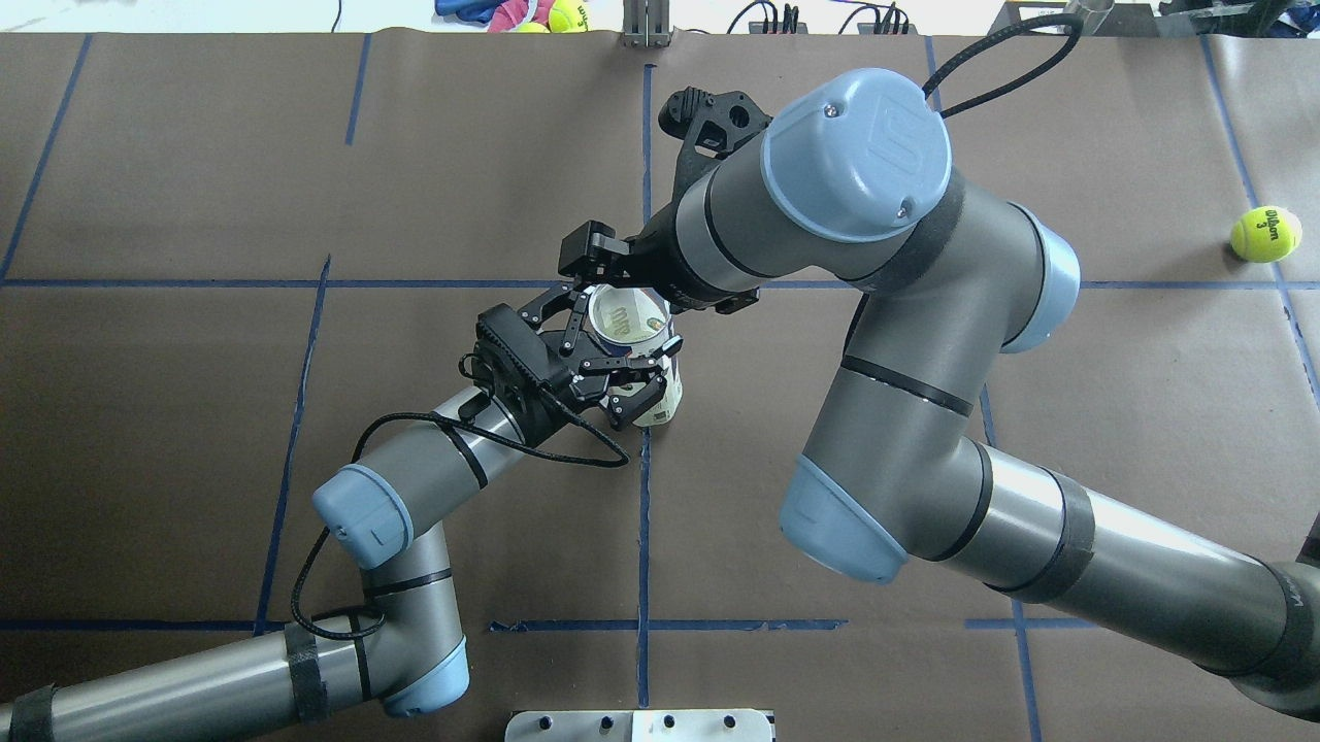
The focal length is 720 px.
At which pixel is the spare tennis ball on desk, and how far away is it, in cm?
(565, 15), 111.4 cm
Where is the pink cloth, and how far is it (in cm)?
(508, 15), 116.1 cm
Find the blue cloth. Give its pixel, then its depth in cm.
(483, 11), 117.0 cm
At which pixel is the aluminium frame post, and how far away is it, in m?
(646, 23), 0.992 m
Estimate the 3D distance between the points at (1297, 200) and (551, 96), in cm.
99.5
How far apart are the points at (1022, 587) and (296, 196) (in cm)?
92.8
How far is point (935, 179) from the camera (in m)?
0.322
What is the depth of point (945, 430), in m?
0.378
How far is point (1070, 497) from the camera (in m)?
0.402
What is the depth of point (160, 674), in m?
0.534
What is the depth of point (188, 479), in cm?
80.0
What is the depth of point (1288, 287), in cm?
90.0
